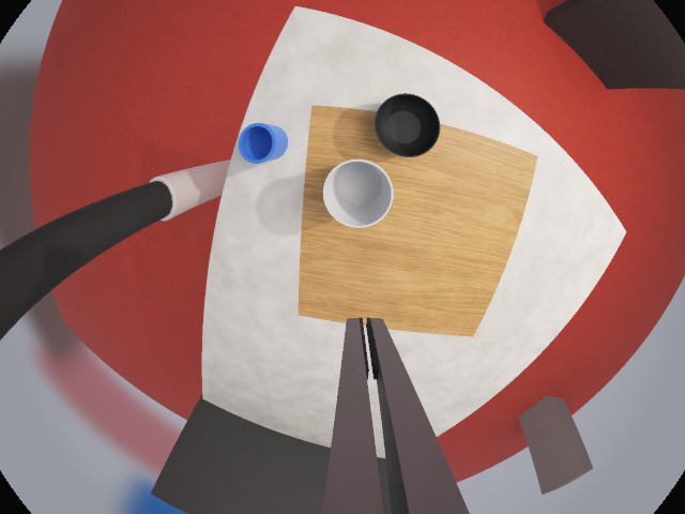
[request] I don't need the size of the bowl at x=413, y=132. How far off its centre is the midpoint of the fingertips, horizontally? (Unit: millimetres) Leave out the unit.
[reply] 109
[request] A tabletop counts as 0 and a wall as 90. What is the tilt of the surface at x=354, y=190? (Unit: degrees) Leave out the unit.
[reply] 0
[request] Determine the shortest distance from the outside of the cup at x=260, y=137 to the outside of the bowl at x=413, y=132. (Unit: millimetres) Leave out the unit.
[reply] 129
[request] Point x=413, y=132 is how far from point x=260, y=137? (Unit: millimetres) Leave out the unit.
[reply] 230
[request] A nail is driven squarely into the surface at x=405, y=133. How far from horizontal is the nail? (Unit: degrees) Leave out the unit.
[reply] 90
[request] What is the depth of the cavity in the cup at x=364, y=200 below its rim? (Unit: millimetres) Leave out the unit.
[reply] 75
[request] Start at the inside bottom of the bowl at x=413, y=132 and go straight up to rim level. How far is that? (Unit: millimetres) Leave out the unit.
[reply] 38
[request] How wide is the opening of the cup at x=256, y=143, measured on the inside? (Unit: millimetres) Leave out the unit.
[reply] 48
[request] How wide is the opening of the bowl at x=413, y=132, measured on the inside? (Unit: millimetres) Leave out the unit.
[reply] 84
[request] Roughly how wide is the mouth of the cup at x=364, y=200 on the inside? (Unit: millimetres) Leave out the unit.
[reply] 81
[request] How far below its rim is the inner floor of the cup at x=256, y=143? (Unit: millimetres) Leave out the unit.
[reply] 48
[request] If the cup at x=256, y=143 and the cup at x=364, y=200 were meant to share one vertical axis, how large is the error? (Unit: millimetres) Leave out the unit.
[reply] 154
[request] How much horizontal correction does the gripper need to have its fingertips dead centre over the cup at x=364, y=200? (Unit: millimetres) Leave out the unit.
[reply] 15
